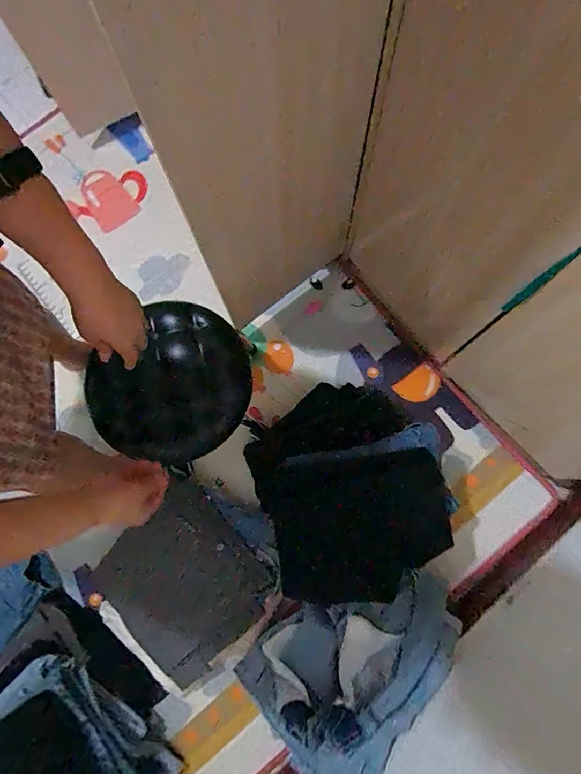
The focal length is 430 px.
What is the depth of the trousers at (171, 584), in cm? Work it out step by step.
Opposite edges: (124, 530), (236, 642)
Physical size ≈ 36.9 cm
Apparent size = √((236 − 124)² + (642 − 530)²) = 158 px
Depth = focal length × physical size / apparent size = 430 × 36.9 / 158 = 100.4 cm
